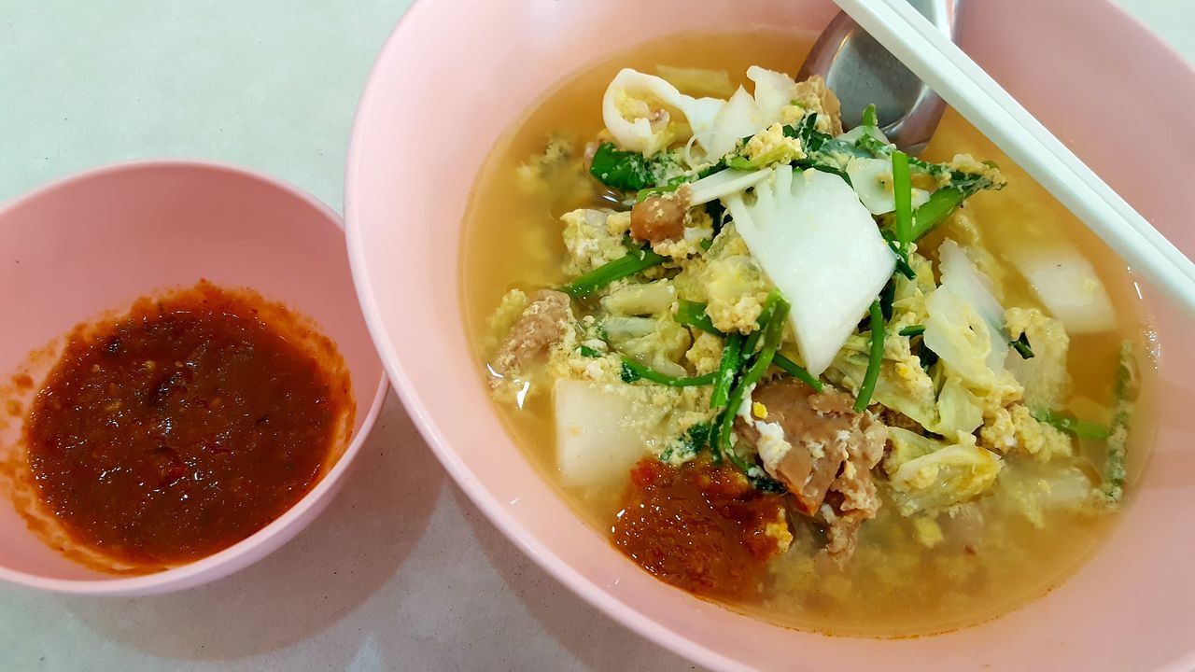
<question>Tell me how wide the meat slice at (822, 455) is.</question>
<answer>1.0 inches</answer>
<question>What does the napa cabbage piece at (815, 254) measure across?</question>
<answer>1.1 inches</answer>
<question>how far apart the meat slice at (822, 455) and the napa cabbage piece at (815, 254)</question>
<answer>1.8 inches</answer>
